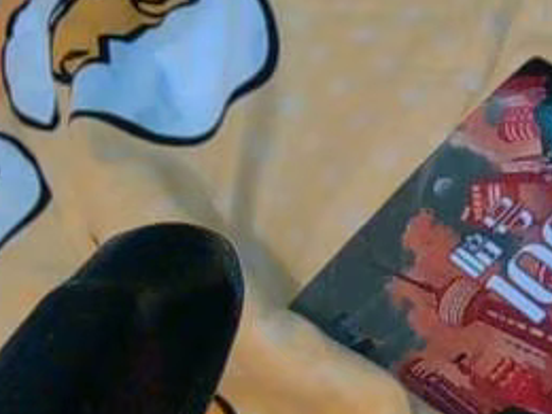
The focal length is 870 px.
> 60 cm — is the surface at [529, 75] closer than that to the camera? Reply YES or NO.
YES
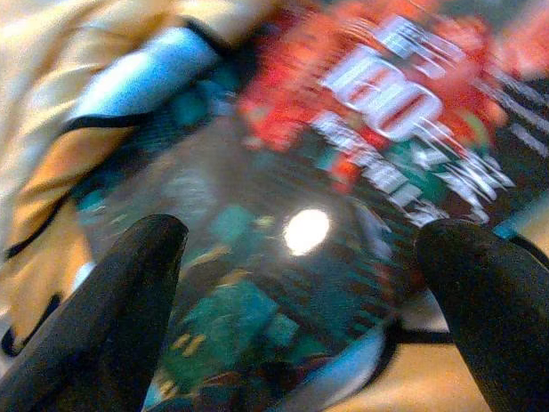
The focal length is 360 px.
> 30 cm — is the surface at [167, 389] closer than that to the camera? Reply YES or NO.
YES
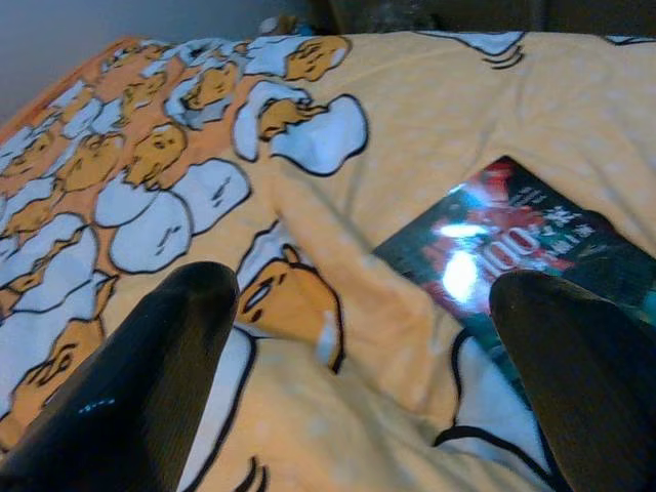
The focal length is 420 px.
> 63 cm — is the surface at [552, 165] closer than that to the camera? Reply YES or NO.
YES
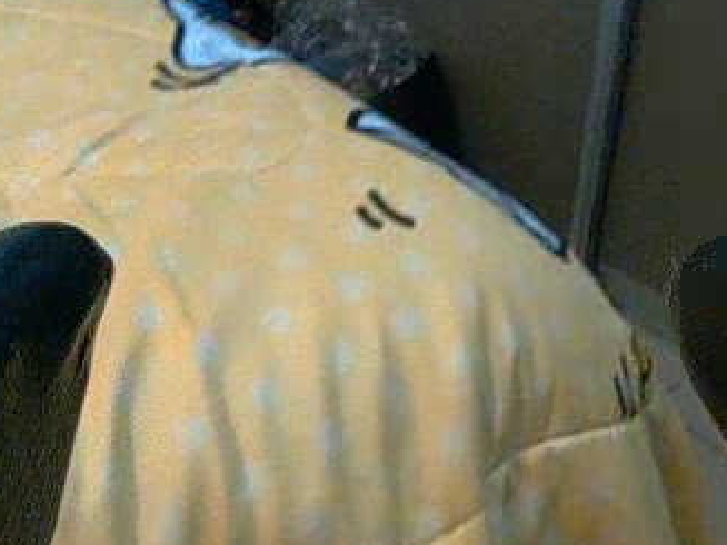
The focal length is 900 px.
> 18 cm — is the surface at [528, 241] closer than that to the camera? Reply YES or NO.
NO
